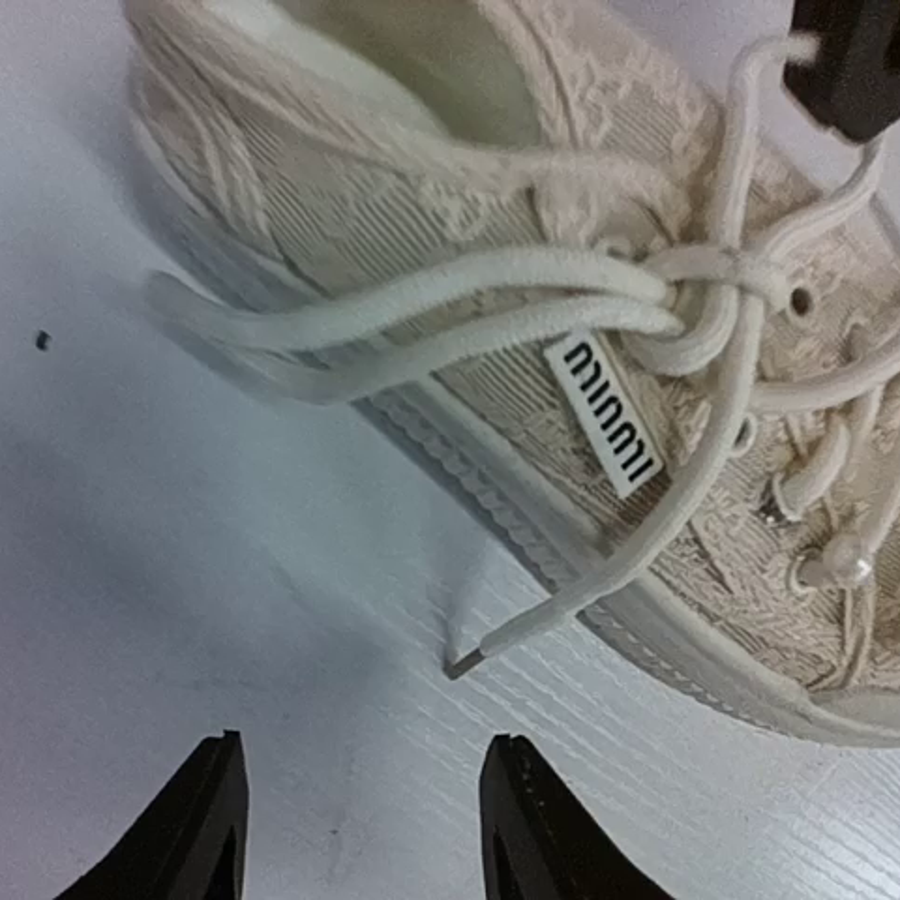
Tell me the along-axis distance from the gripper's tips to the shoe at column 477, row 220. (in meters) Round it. 0.02m
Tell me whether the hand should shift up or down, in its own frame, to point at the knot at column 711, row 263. Up
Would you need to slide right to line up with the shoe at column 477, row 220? Yes
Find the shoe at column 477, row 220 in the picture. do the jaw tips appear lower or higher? Lower
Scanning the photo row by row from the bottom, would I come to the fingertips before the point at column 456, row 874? No
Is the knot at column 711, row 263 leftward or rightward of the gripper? Right
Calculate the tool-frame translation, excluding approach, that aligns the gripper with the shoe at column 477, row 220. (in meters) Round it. Right: 0.01m, then up: 0.08m
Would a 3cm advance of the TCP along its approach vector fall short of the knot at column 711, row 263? No
